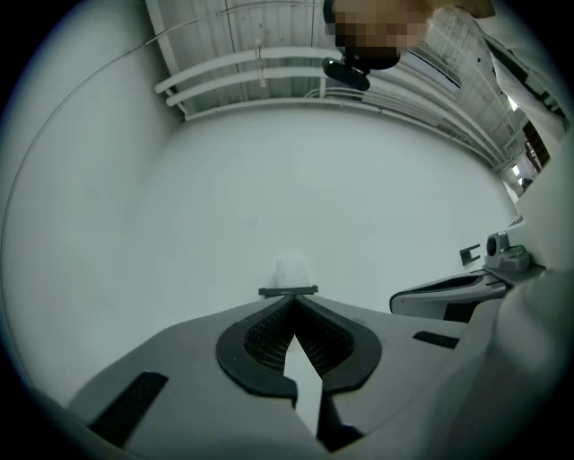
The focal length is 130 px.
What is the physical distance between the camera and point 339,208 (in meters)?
0.580

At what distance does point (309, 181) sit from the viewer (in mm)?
641

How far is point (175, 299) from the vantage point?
42.9cm

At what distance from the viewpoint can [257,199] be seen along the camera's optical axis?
23.61 inches

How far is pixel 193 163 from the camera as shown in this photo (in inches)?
28.50

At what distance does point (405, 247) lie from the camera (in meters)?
0.503

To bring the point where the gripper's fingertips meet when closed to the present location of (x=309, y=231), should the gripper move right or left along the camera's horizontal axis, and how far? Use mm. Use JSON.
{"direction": "right", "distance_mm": 81}

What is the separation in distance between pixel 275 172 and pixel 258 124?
22.90 inches

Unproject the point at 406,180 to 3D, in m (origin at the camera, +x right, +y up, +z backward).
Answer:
(0.751, 0.314, -0.663)

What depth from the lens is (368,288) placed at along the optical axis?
1.466 feet

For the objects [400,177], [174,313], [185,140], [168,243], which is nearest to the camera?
[174,313]

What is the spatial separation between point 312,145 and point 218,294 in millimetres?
920

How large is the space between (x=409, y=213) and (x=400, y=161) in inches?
17.89

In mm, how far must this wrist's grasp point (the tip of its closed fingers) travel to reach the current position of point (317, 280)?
388

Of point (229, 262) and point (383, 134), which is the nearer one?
point (229, 262)

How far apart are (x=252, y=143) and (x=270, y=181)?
1.226 feet

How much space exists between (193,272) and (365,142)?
127.9 centimetres

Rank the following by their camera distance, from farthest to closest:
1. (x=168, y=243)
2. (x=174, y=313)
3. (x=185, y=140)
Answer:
(x=185, y=140)
(x=168, y=243)
(x=174, y=313)

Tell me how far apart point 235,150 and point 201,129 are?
0.592 m

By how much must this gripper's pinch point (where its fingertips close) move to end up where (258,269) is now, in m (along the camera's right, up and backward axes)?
(-0.115, -0.091, -0.372)

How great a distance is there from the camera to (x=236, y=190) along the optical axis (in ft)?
2.051

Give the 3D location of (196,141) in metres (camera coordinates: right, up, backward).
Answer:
(-0.711, 0.692, -0.831)

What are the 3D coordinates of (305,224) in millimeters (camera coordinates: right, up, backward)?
(72, 24, -551)

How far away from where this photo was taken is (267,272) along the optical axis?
47.7 cm

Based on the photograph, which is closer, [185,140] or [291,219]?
[291,219]

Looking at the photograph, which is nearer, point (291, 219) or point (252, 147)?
point (291, 219)

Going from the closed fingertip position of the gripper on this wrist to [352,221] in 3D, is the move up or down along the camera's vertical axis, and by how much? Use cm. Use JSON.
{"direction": "up", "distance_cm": 9.0}
